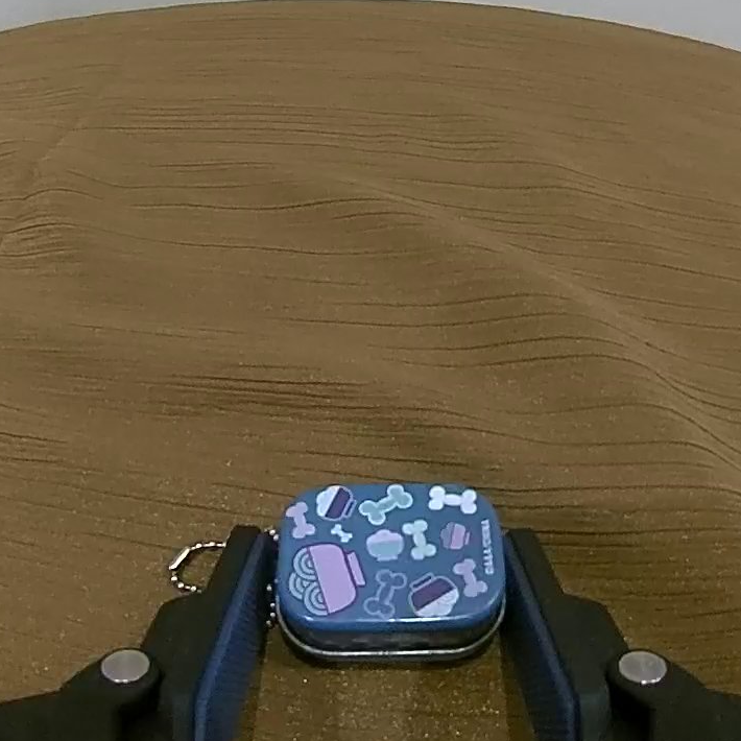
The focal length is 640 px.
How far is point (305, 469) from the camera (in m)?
0.12
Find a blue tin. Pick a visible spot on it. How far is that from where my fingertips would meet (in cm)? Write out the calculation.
Where the fingertips would meet: at (378, 538), depth ≈ 12.9 cm
Blue tin: at (390, 572), depth ≈ 9.8 cm
Ahead = object depth - fingertip depth = 9.8 - 12.9 = -3.1 cm
Right of the fingertips ≈ 0.2 cm
Down from the fingertips ≈ -0.3 cm
Straight-line distance = sqrt(ahead^2 + right^2 + down^2) = sqrt((-3.1)^2 + 0.2^2 + (-0.3)^2) = 3.1 cm
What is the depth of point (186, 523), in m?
0.12
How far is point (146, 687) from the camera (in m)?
0.07
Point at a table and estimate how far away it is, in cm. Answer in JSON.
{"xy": [390, 238], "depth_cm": 17.0}
